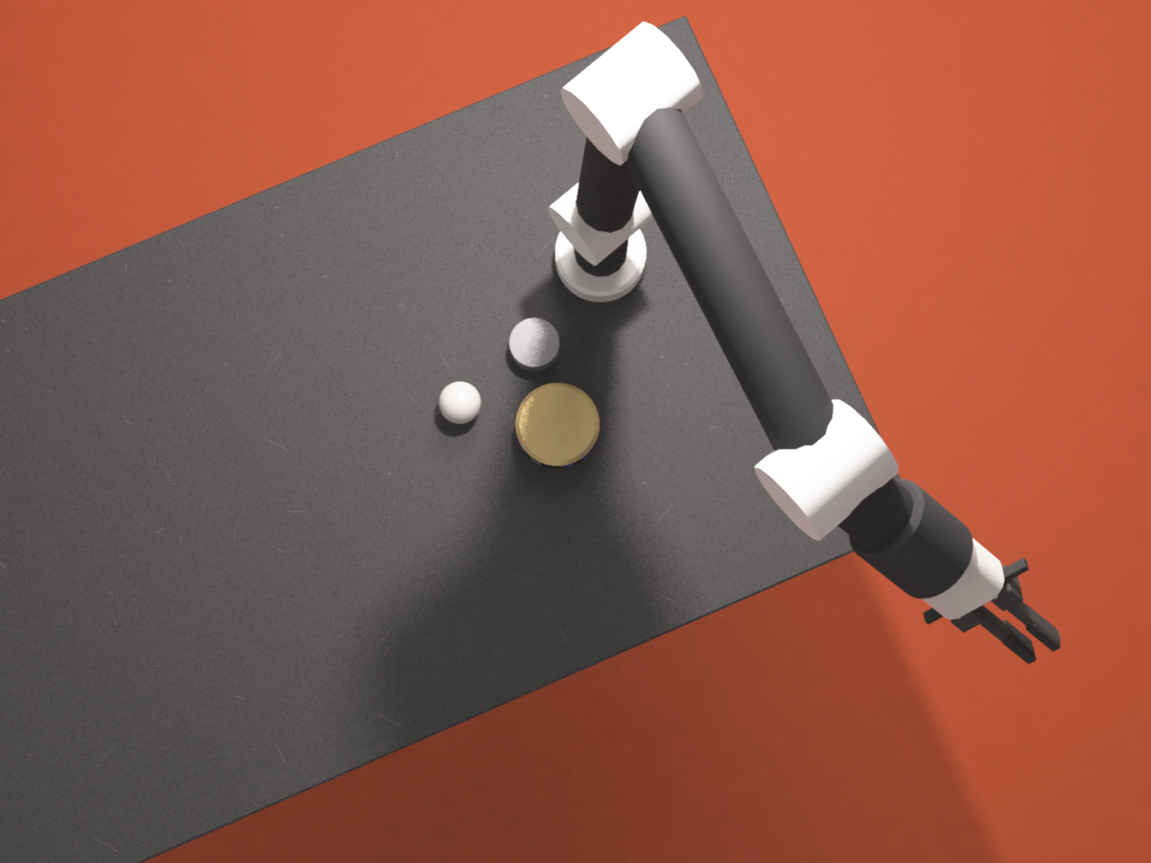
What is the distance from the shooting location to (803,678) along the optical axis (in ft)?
8.714

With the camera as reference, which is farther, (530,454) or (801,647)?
(801,647)

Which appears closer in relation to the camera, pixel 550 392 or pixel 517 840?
pixel 550 392

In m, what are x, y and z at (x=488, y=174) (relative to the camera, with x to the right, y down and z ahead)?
(-0.091, -0.270, 1.917)

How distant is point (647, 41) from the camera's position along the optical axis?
131.2cm

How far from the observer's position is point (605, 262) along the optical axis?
1.806 metres

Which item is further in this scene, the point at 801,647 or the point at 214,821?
the point at 801,647

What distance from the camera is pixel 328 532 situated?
6.106 feet

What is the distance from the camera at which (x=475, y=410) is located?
1.848 metres

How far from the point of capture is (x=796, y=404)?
1.311 m

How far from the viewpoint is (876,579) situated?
267.7cm

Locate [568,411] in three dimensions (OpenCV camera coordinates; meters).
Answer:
(-0.007, -0.020, 1.845)

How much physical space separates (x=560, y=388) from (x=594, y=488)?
109 mm

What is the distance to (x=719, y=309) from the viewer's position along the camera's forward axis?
131.8 centimetres

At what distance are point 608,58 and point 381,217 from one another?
25.05 inches

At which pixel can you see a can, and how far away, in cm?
(557, 426), 184.2 cm

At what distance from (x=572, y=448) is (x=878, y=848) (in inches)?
42.02

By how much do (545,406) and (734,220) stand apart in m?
0.556
